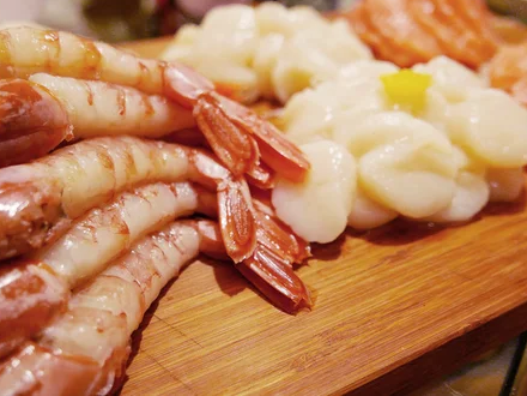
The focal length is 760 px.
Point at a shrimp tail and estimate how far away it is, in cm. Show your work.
Position in the image: (255, 136)
Edges: (197, 105), (306, 174)
Size in the image = sqrt((306 - 197)**2 + (174 - 105)**2) = 129 px
Actual size ~ 4.7 cm
Distance = focal length * actual size / size in the image = 760 * 4.7 / 129 = 27.7 cm
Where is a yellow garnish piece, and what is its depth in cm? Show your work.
Position in the image: (406, 89)
Edges: (381, 81), (424, 94)
Size in the image = sqrt((424 - 381)**2 + (94 - 81)**2) = 45 px
Actual size ~ 1.8 cm
Distance = focal length * actual size / size in the image = 760 * 1.8 / 45 = 30.4 cm
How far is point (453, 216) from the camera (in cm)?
29.4
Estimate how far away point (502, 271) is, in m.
0.27
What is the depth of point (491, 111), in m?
0.30
